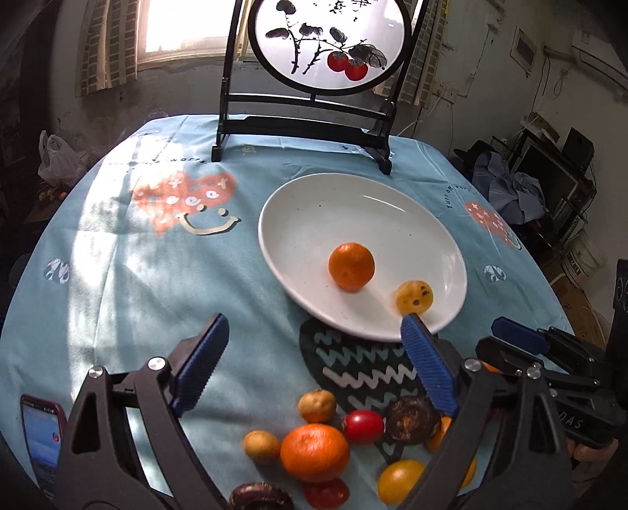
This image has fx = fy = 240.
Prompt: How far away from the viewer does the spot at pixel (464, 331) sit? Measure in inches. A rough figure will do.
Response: approximately 9 inches

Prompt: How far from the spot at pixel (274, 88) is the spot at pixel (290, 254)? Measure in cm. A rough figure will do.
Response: approximately 94 centimetres

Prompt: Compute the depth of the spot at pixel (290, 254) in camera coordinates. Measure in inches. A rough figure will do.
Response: approximately 10 inches

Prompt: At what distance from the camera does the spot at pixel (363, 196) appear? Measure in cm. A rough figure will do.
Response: approximately 36 centimetres

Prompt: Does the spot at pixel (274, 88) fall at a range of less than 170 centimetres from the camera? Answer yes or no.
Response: yes

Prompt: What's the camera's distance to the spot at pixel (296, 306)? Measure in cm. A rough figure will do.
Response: approximately 22 centimetres

